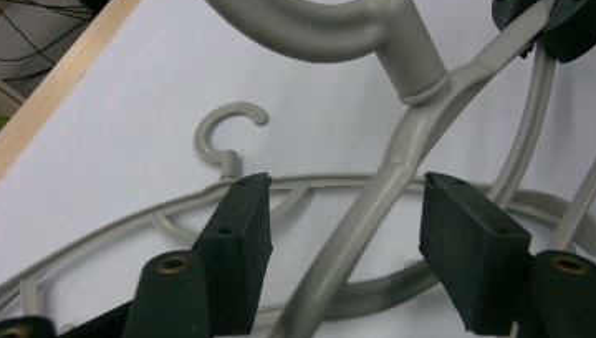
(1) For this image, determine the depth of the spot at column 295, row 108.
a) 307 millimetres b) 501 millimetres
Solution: a)
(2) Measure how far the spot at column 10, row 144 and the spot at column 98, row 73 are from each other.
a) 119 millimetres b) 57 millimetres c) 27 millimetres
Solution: a)
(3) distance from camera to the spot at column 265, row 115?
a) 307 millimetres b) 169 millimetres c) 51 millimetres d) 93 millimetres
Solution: a)
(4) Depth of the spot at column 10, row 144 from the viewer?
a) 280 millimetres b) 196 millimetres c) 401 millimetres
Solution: c)
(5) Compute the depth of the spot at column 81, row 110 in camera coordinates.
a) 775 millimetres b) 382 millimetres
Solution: b)
